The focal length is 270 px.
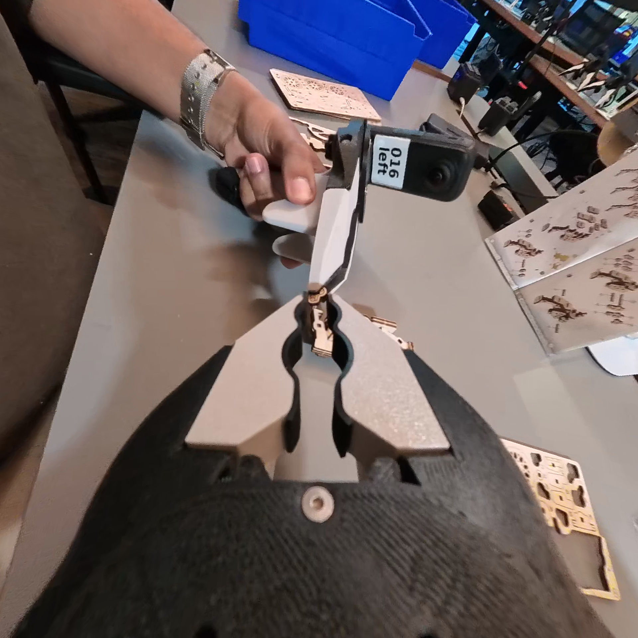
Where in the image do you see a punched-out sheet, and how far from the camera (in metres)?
(559, 500), 0.218 metres

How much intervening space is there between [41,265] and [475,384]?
34.5cm

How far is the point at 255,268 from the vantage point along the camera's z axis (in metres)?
0.233

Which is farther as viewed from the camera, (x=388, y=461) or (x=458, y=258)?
(x=458, y=258)

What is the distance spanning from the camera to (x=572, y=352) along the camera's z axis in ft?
1.064

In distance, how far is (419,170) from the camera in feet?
0.727

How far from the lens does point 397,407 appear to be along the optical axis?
2.86 inches

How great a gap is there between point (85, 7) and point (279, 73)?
0.275 meters

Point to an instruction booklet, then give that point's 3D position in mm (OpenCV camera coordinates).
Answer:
(569, 272), at (287, -53, 307)

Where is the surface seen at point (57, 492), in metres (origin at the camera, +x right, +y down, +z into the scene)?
(-0.128, 0.085, 0.132)

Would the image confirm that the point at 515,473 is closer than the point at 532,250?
Yes

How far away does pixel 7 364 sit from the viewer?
145mm

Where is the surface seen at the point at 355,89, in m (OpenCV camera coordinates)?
(0.064, -0.398, 0.465)

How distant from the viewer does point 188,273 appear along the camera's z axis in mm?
210

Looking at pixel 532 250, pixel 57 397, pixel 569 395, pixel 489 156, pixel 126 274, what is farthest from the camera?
pixel 489 156

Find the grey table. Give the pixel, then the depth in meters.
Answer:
[179, 275], 0.206 meters

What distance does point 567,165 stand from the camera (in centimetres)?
172.3

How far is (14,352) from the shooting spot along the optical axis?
14.8 centimetres

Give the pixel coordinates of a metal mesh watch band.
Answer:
(200,97)

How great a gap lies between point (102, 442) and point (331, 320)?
0.142 m

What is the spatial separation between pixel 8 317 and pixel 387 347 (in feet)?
0.672
